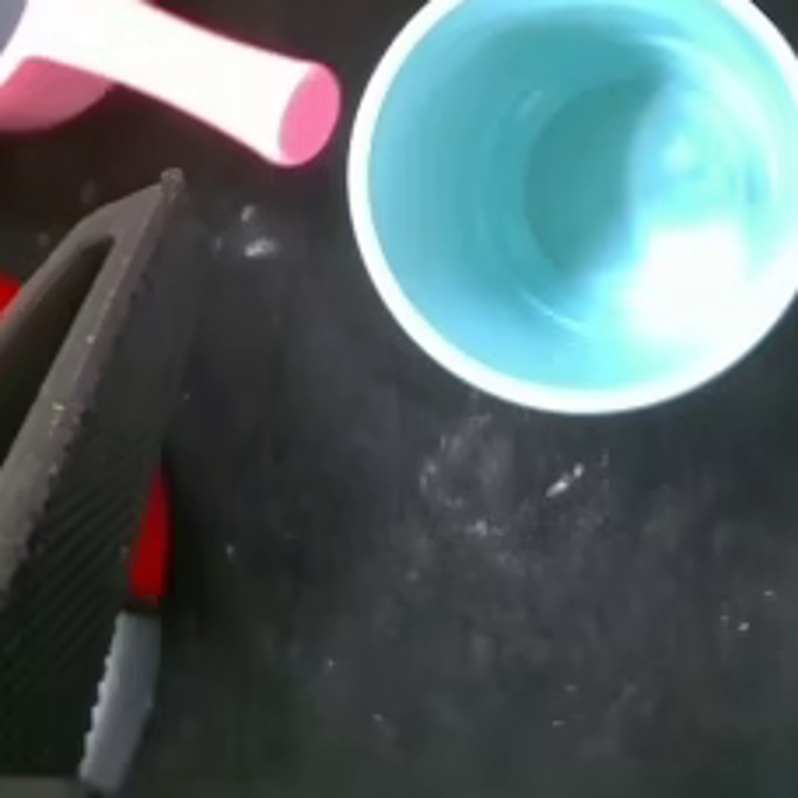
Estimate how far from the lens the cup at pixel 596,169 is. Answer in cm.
Around 27.9 cm.

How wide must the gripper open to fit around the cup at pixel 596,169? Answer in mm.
Around 79 mm.

